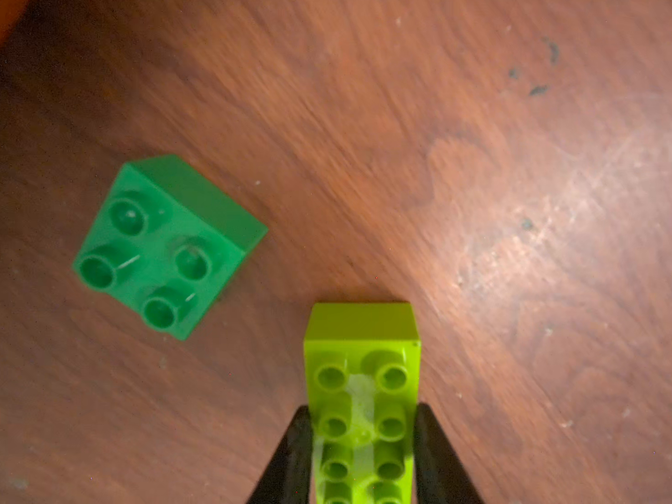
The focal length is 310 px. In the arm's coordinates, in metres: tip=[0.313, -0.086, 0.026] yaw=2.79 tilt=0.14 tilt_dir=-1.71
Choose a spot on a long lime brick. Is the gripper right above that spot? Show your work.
Long lime brick: pixel (360, 335)
Spot straight below the gripper: (366, 412)
Offset right in the image ≈ -0.002 m
Offset up in the image ≈ 0.028 m
Image right, in the arm's axes = (cos(yaw), sin(yaw)) = (cos(2.79), sin(2.79)) = (-0.939, 0.344)
Image up, in the arm's axes = (-sin(yaw), cos(yaw)) = (-0.344, -0.939)
Move = offset right * image right + offset up * image up = -0.002 * (-0.939, 0.344) + 0.028 * (-0.344, -0.939) = (-0.008, -0.027) m
New position = tip + move = (0.313, -0.086) + (-0.008, -0.027) = (0.305, -0.113) m
Distance to move = sqrt((-0.008)^2 + (-0.027)^2) = 0.028 m
Lined up (within 0.02 m)? 0.028 >= 0.02, so no
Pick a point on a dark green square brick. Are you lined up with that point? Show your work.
Dark green square brick: pixel (167, 246)
Spot straight below the gripper: (366, 412)
Offset right in the image ≈ -0.049 m
Offset up in the image ≈ 0.052 m
Image right, in the arm's axes = (cos(yaw), sin(yaw)) = (cos(2.79), sin(2.79)) = (-0.939, 0.344)
Image up, in the arm's axes = (-sin(yaw), cos(yaw)) = (-0.344, -0.939)
Move = offset right * image right + offset up * image up = -0.049 * (-0.939, 0.344) + 0.052 * (-0.344, -0.939) = (0.028, -0.066) m
New position = tip + move = (0.313, -0.086) + (0.028, -0.066) = (0.341, -0.152) m
Distance to move = sqrt(0.028^2 + (-0.066)^2) = 0.072 m
Lined up (within 0.02 m)? 0.072 >= 0.02, so no
